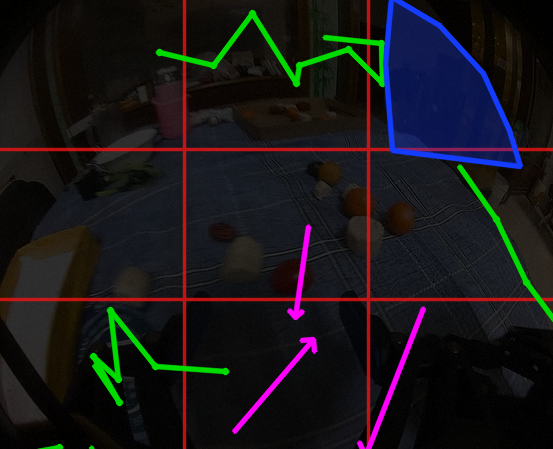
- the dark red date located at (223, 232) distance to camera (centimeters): 20.7
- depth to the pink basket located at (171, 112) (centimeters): 38.9
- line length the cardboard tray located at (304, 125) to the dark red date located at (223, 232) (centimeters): 29.6
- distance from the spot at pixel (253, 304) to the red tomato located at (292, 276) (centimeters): 4.0
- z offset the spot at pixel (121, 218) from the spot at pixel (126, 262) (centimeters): 5.0
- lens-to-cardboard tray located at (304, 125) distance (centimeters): 37.6
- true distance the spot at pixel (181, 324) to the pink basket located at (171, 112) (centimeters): 49.2
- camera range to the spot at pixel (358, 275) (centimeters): 17.9
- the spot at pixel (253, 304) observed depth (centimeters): 16.5
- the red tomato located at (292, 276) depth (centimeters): 15.9
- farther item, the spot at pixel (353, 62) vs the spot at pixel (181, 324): spot at pixel (353, 62)
